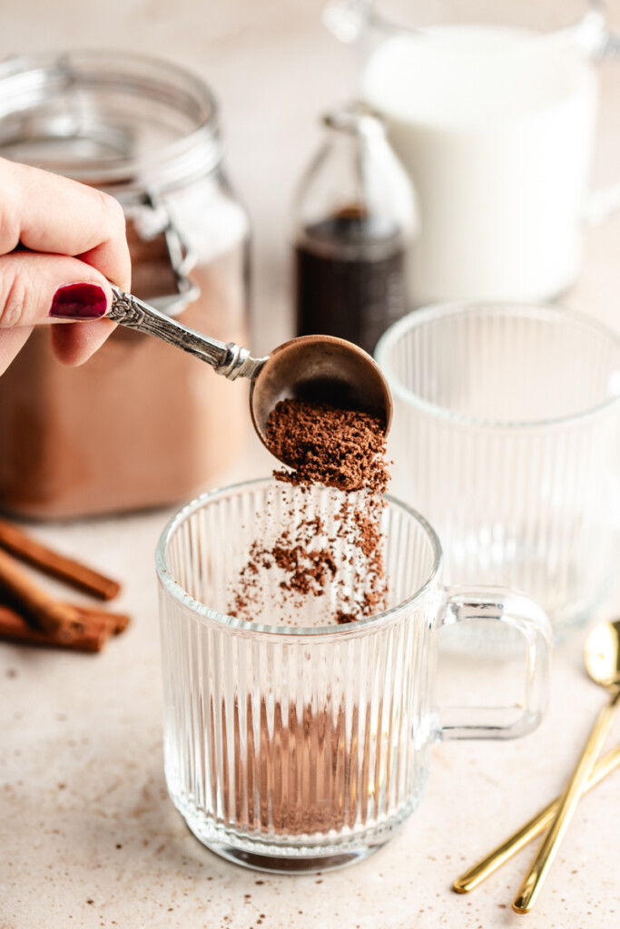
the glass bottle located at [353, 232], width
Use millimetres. 50 mm.
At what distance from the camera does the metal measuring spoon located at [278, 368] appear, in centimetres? 56.1 cm.
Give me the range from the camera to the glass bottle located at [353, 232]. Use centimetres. 76.2 cm.
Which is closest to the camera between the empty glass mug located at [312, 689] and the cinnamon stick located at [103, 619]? The empty glass mug.
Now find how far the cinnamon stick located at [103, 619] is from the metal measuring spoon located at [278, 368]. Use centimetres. 14.8 cm.
